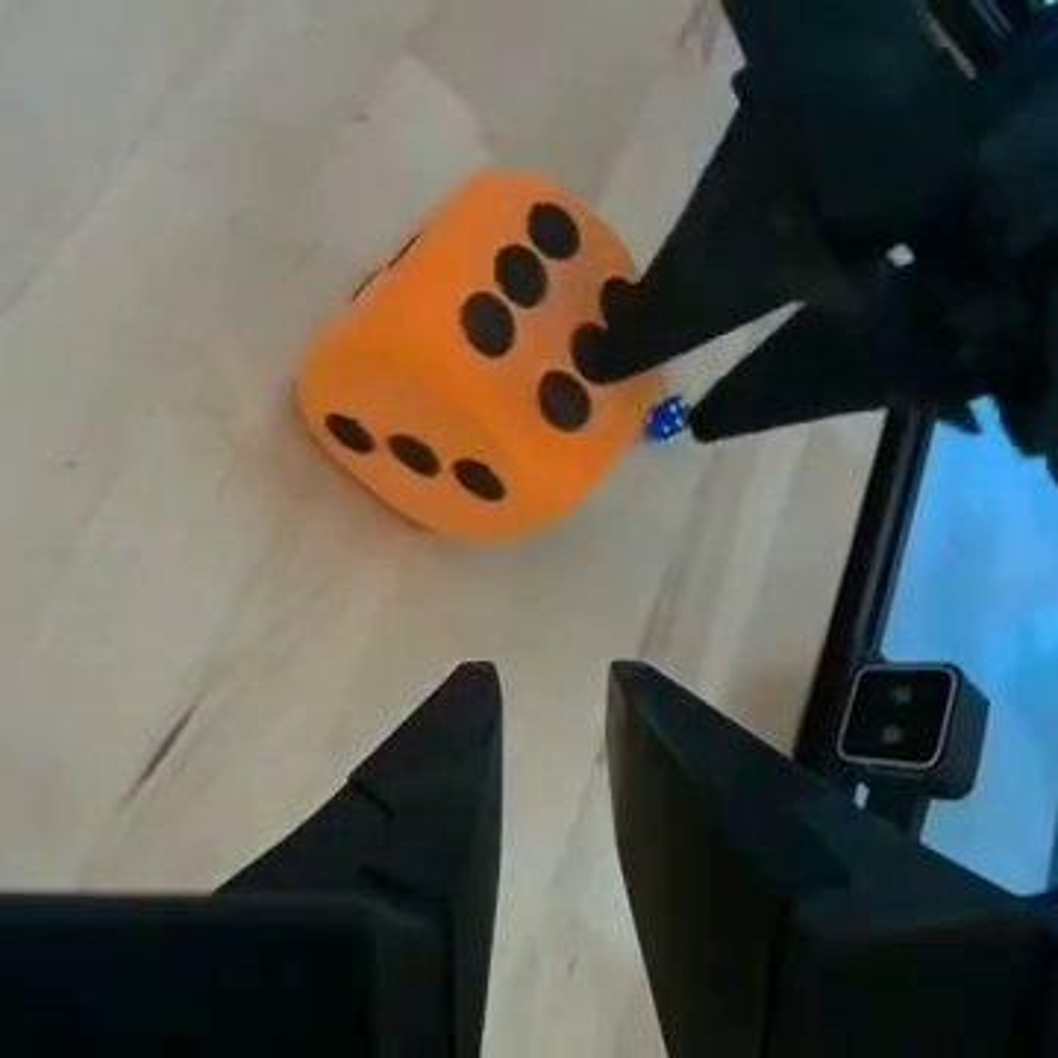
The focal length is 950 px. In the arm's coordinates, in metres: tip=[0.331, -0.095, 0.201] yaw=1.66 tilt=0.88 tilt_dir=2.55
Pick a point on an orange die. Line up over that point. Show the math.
Orange die: at (456, 412)
Going straight down, the gripper lands at: (73, 774)
Error right in the picture ~ 0.065 m
Error up in the picture ~ 0.092 m
Picture right, in the arm's axes = (cos(yaw), sin(yaw)) = (cos(1.66), sin(1.66)) = (-0.089, 0.996)
Picture up, in the arm's axes = (-sin(yaw), cos(yaw)) = (-0.996, -0.089)
Move = error right * picture right + error up * picture up = 0.065 * (-0.089, 0.996) + 0.092 * (-0.996, -0.089) = (-0.097, 0.057) m
New position = tip + move = (0.331, -0.095) + (-0.097, 0.057) = (0.234, -0.038) m
Length of the move = sqrt((-0.097)**2 + 0.057**2) = 0.113 m
Lined up before moving (within 0.02 m)? 0.113 >= 0.02, so no
